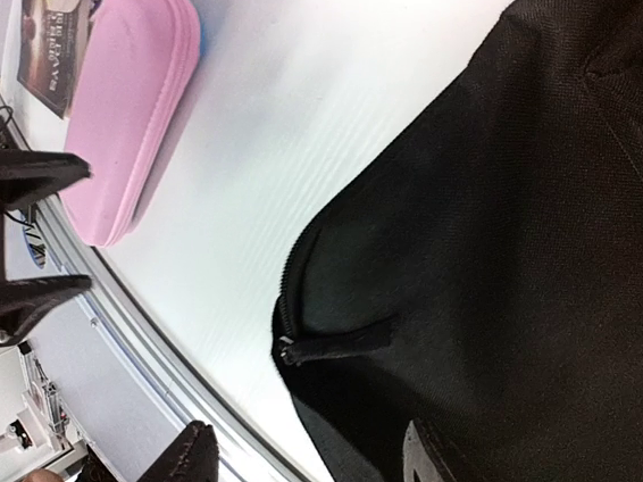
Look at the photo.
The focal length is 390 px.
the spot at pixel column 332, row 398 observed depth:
15.7 centimeters
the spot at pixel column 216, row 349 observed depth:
30.2 centimeters
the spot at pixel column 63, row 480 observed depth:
82.4 centimeters
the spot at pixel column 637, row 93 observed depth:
10.1 centimeters
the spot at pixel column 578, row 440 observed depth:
12.8 centimeters
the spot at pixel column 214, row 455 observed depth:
9.8 centimeters
